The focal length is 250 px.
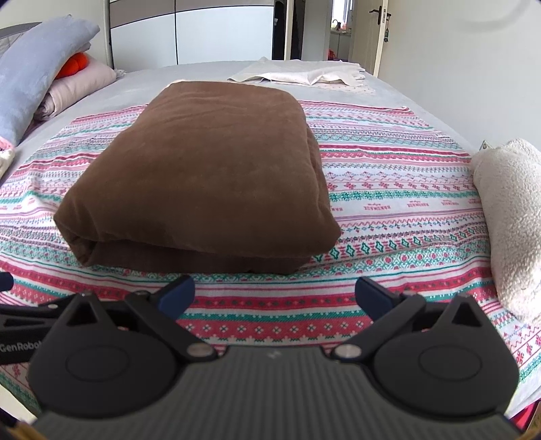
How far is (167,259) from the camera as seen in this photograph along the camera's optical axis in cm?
21.2

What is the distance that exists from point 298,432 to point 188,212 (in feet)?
0.549

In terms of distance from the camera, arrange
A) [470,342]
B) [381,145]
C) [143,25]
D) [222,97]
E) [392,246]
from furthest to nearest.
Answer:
1. [143,25]
2. [381,145]
3. [222,97]
4. [392,246]
5. [470,342]

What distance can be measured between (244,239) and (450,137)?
0.637 meters

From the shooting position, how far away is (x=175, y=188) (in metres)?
0.186

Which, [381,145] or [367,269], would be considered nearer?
[367,269]

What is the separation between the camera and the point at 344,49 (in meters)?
3.581

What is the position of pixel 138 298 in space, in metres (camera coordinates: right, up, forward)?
(-0.050, -0.029, 0.081)

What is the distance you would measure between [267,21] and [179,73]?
3.913 ft

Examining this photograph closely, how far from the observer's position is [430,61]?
1.185 m

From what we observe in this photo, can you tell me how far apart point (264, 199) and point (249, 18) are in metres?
2.217

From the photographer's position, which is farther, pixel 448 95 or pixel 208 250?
pixel 448 95

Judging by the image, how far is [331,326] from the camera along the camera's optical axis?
19.9 cm

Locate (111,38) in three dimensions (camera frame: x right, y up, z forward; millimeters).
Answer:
(-1579, 1772, 1577)

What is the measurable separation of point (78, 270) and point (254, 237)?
0.217m

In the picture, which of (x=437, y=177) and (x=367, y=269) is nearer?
(x=367, y=269)

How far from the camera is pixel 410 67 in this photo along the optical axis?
1418 millimetres

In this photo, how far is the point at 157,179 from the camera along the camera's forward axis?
19.1 centimetres

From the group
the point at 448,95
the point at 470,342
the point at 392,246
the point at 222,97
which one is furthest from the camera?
the point at 448,95

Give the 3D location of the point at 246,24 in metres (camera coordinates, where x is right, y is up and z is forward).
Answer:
(-0.223, 1.660, 1.652)

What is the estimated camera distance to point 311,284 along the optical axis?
0.229 meters

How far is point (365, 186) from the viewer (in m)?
0.346

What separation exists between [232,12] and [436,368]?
2380 millimetres
